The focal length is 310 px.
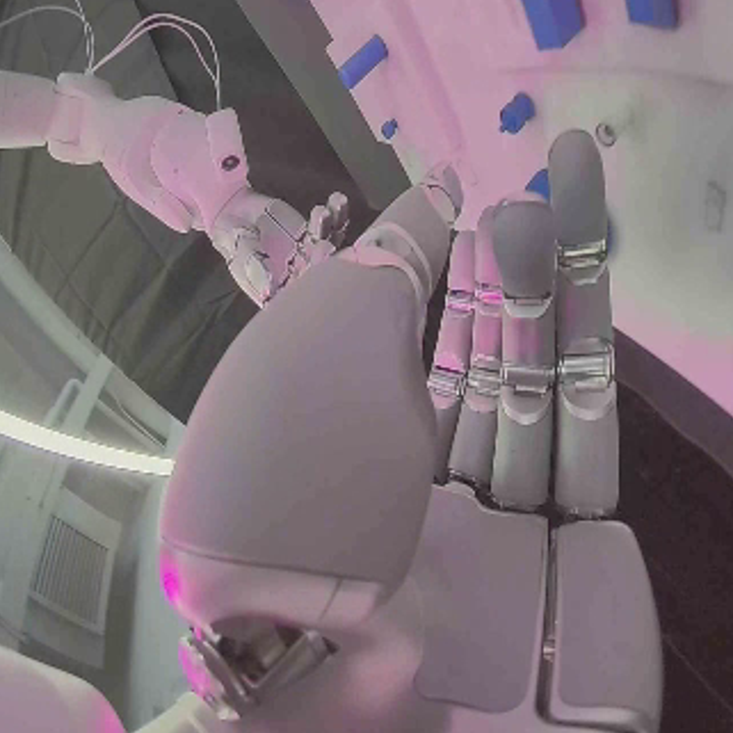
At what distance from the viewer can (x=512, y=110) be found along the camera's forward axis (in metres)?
0.128

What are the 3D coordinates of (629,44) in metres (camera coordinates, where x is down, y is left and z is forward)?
(-0.082, -0.088, 0.055)

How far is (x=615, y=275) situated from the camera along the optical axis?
0.157m

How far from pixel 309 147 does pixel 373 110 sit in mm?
817

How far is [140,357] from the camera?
1.295 meters

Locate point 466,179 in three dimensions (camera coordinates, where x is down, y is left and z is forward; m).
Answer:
(-0.135, -0.092, 0.248)

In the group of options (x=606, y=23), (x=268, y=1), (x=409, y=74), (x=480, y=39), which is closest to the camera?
(x=606, y=23)

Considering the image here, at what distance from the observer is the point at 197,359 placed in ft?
4.722

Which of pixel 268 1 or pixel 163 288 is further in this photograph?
pixel 163 288

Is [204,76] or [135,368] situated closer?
[204,76]

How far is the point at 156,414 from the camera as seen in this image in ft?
8.356

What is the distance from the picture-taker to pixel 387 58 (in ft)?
0.628

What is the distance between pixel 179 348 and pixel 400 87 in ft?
4.946

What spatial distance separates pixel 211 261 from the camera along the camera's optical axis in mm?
1165

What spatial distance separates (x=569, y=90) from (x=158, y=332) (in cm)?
160.4

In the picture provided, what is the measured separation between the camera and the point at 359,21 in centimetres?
18.2

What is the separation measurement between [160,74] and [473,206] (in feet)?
3.687

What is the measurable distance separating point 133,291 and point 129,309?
0.080m

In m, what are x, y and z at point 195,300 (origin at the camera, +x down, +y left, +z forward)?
(-0.215, 0.773, 1.258)

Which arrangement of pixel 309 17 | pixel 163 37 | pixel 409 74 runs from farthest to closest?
1. pixel 163 37
2. pixel 309 17
3. pixel 409 74

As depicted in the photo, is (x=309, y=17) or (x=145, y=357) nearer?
(x=309, y=17)

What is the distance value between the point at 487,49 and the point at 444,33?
0.122ft

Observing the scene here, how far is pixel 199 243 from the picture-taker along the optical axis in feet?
3.647
